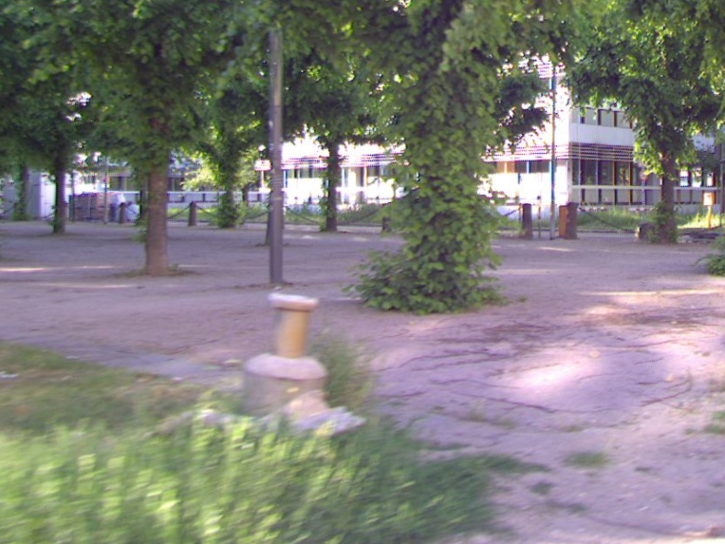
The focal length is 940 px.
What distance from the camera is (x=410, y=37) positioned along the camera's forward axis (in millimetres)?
10697

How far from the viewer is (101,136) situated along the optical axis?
3089cm

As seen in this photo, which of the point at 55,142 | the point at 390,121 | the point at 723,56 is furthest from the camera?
the point at 55,142

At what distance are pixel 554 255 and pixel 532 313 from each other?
9.19m

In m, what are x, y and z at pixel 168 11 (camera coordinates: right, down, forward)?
(-2.84, -3.73, 14.26)

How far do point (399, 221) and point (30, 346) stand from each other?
4.05 meters

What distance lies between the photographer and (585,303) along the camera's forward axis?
414 inches

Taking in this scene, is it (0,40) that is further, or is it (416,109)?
(0,40)

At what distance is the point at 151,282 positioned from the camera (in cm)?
1479

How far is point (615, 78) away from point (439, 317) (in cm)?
1527

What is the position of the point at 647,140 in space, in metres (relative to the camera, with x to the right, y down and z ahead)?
(7.54, -3.29, 23.97)

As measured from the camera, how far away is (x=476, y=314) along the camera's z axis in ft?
32.7

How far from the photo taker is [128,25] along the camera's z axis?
14.5 metres

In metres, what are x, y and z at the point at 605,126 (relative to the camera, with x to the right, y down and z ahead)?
(11.49, -6.52, 43.03)

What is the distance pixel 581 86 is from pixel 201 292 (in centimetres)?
1384

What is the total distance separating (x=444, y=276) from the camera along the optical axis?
34.9 feet

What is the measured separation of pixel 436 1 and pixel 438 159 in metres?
1.85

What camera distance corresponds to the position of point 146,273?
1591cm

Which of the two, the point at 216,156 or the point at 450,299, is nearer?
the point at 450,299

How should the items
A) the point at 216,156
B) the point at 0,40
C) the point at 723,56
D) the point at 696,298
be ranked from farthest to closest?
the point at 216,156 → the point at 0,40 → the point at 723,56 → the point at 696,298

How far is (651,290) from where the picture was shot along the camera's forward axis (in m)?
11.5

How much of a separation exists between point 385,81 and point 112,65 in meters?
5.47
